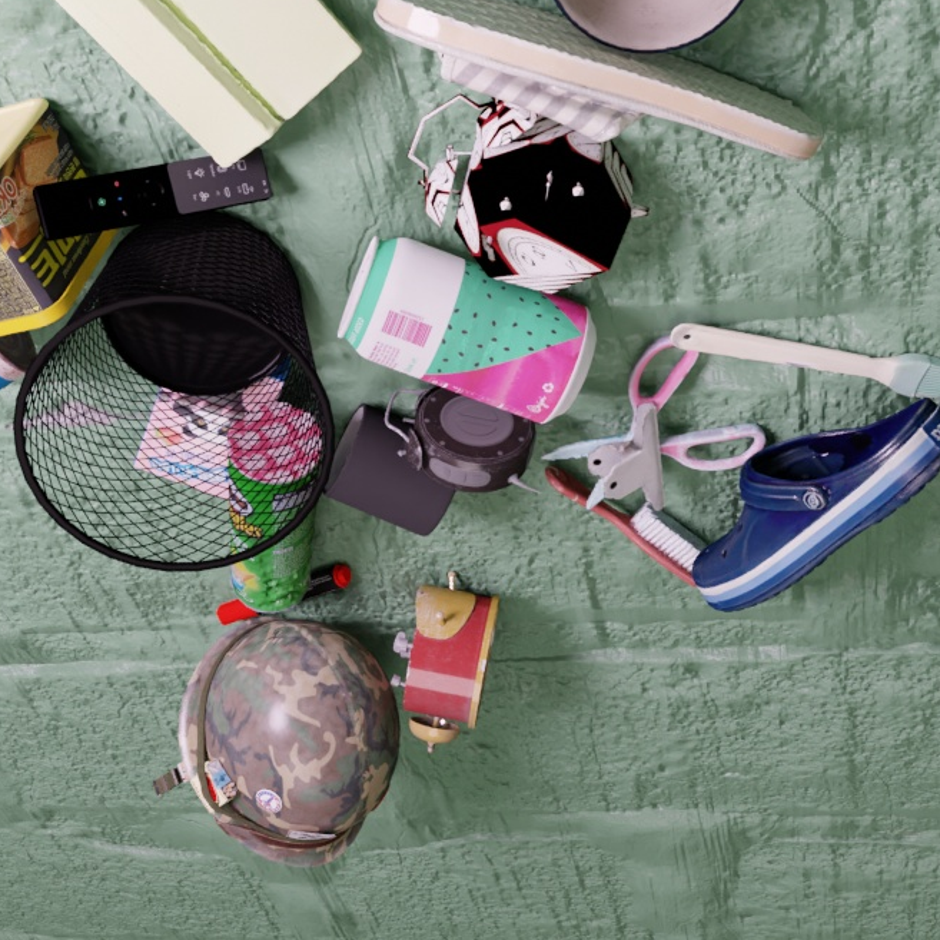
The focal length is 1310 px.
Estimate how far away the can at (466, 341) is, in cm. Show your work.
Edge pixels: (351, 286), (588, 371)
True size ≈ 17.5 cm
Size in pixels = √((588 − 351)² + (371 − 286)²) = 252 px
Depth = focal length × true size / size in pixels = 1310 × 17.5 / 252 = 91.0 cm
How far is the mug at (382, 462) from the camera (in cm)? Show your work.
Edge pixels: (339, 444), (454, 493)
True size ≈ 10.0 cm
Size in pixels = √((454 − 339)² + (493 − 444)²) = 125 px
Depth = focal length × true size / size in pixels = 1310 × 10.0 / 125 = 104.8 cm
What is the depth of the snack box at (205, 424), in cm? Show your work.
Edge pixels: (270, 374), (224, 498)
True size ≈ 10.5 cm
Size in pixels = √((270 − 224)² + (498 − 374)²) = 132 px
Depth = focal length × true size / size in pixels = 1310 × 10.5 / 132 = 104.2 cm
